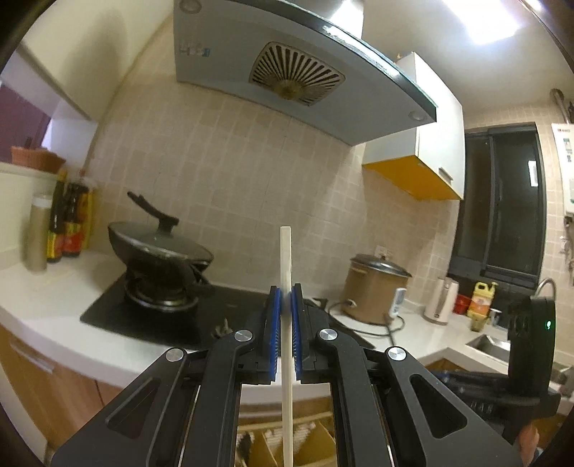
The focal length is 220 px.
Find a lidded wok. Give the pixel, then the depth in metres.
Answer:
(158, 248), 0.395 metres

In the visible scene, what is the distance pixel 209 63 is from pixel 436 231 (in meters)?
1.407

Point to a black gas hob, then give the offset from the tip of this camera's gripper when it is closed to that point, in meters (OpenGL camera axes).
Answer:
(161, 323), offset (-0.267, -0.149, -0.262)

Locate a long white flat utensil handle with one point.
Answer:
[286, 259]

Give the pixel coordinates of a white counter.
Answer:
(43,298)

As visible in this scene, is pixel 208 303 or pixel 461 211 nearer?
pixel 208 303

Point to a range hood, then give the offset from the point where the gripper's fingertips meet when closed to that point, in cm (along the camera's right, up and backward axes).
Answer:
(287, 72), offset (0.3, 58.5, -45.4)

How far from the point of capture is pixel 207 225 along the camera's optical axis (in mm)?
816

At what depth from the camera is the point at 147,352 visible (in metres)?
0.285

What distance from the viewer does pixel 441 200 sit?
42.99 inches

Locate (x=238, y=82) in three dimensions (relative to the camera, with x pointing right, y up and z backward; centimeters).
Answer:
(-19.6, 62.2, -71.0)

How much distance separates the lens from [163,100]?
669 mm

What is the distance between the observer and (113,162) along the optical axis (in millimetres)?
631

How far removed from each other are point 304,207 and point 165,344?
772mm

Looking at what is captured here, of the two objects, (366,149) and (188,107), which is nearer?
(188,107)

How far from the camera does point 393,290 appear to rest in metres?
0.742

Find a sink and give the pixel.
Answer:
[492,345]

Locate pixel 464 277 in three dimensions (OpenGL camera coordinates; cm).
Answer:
(115.8, -25.8, -108.2)

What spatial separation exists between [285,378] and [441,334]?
0.980m

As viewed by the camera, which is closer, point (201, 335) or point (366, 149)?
point (201, 335)

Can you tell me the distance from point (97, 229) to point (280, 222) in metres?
0.785

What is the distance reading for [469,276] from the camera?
1051 millimetres

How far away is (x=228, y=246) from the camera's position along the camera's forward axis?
2.813 feet
